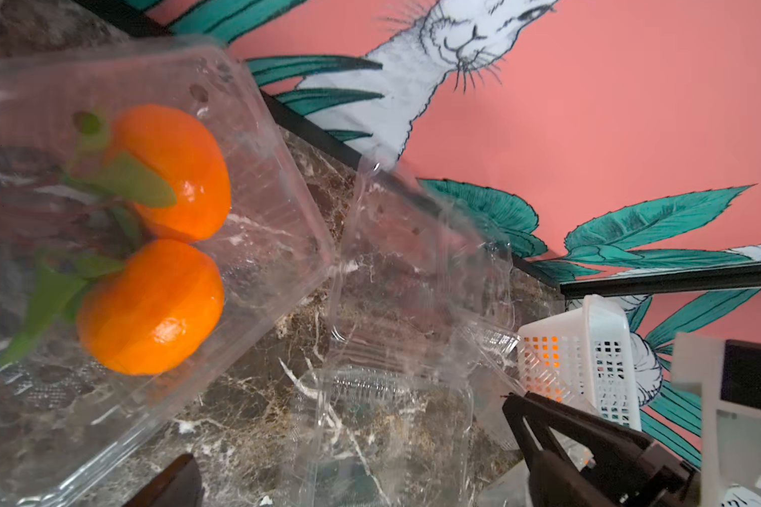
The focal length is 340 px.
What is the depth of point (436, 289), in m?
0.387
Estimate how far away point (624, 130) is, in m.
0.309
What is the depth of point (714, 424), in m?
0.164
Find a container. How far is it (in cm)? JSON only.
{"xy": [14, 435], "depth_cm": 15.1}
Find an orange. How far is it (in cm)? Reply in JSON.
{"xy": [148, 316], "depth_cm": 14.2}
